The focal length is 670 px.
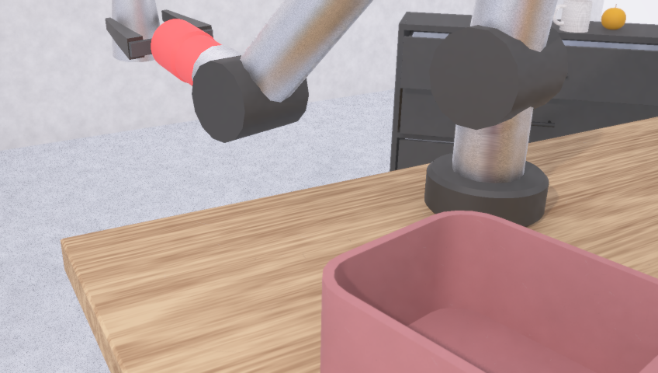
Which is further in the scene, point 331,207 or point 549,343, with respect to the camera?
point 331,207

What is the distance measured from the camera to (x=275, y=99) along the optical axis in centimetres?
63.8

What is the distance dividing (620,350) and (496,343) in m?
0.07

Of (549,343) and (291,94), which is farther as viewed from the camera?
(291,94)

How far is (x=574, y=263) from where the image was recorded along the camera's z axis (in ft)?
1.21

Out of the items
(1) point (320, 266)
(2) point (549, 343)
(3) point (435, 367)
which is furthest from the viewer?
(1) point (320, 266)

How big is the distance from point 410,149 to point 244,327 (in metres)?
1.57

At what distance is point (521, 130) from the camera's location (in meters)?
0.54

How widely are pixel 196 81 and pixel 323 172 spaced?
2.31 metres

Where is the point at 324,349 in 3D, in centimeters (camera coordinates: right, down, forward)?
(-0.2, 8.3, 34.3)

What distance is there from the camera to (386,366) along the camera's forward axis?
0.31 m

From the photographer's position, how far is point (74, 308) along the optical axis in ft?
6.31

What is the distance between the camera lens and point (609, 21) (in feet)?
5.87

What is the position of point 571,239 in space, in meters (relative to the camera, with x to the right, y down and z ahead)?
(0.193, 0.042, 0.535)

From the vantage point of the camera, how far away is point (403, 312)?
406 mm

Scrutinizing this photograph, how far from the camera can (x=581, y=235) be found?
54.2cm

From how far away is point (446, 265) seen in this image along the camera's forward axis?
420 mm

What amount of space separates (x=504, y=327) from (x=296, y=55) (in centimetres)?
30.6

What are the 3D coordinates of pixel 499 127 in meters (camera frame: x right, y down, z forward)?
(0.135, -0.047, 0.530)

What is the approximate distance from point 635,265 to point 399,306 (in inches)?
8.25

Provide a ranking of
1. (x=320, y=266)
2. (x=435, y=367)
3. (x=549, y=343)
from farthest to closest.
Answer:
(x=320, y=266), (x=549, y=343), (x=435, y=367)

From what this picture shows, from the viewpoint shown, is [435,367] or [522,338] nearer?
[435,367]

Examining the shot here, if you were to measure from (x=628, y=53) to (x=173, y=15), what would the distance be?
4.057ft
